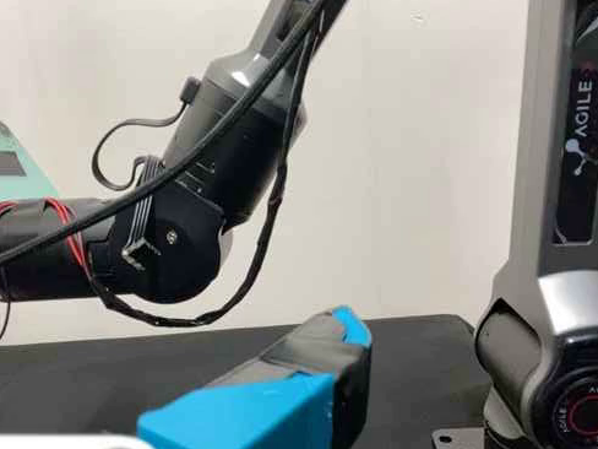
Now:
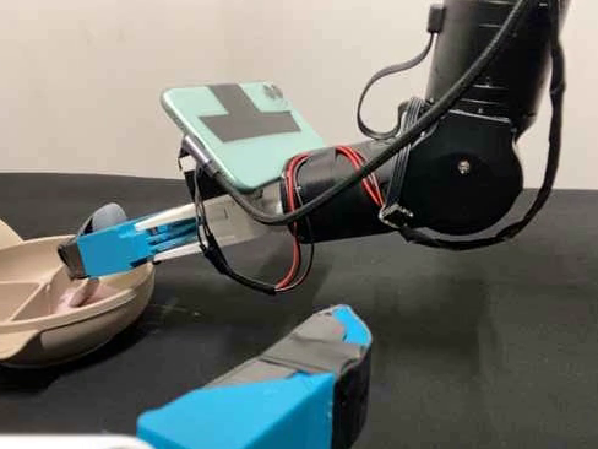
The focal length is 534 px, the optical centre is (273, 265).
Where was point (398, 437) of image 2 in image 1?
out of view
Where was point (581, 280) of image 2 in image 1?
[388, 416]
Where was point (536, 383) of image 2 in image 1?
out of view
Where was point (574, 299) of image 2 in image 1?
[380, 439]
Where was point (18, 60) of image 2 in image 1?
out of view
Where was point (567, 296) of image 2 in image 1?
[375, 435]
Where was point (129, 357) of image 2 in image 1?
out of view
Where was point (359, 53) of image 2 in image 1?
hidden
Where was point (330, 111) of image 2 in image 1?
hidden
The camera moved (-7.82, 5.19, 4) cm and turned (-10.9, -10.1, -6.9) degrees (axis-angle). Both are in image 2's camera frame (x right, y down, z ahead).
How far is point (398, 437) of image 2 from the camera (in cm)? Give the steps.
In image 1: out of view, so can't triangulate
Estimated depth ≈ 32.9 cm
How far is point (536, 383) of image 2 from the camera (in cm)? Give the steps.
In image 1: out of view, so can't triangulate
Estimated depth ≈ 36.2 cm
